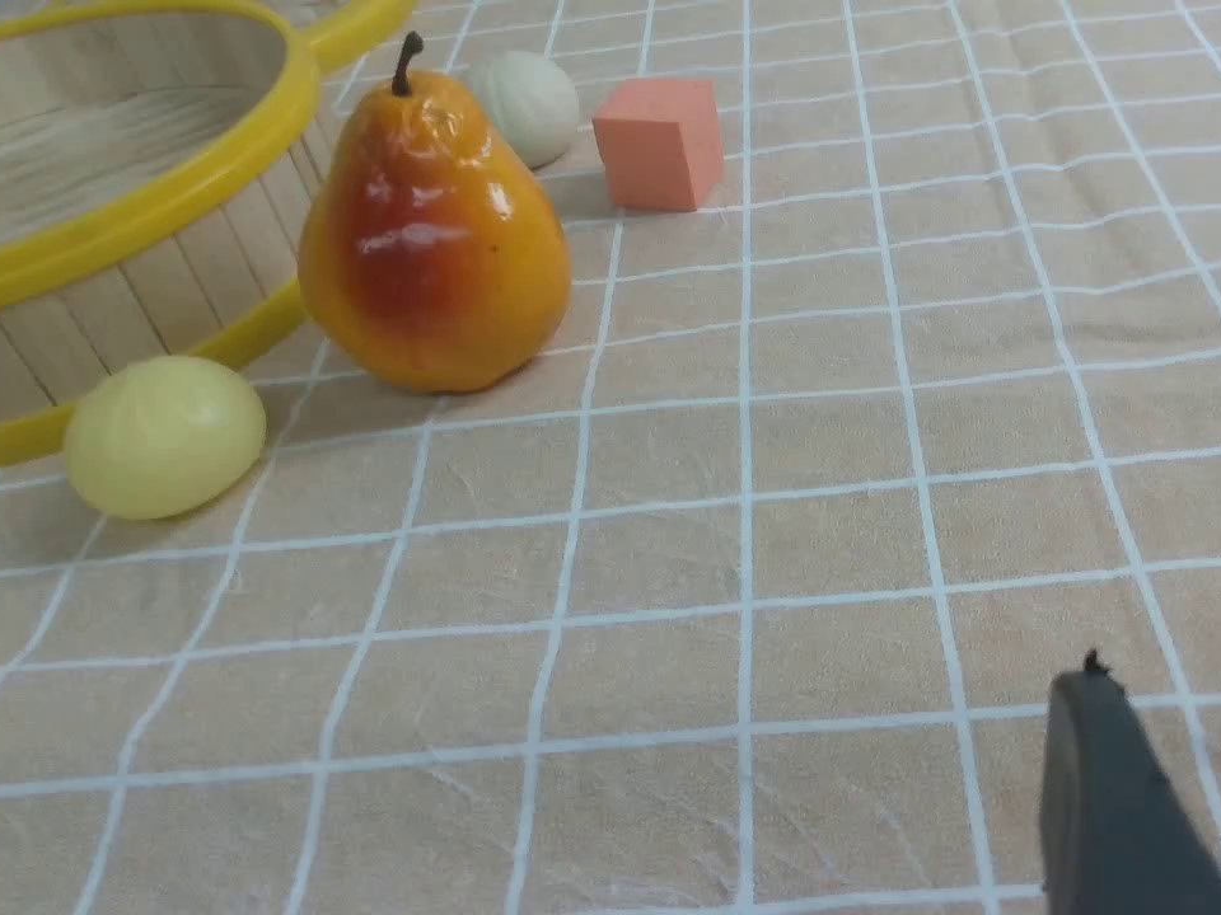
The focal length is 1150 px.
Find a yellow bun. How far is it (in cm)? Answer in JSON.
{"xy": [163, 435], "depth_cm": 32.4}
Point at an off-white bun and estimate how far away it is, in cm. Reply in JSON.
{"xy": [527, 106], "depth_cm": 44.8}
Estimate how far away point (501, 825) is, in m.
0.251
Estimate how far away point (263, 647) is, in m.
0.299
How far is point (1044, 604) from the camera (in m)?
0.274
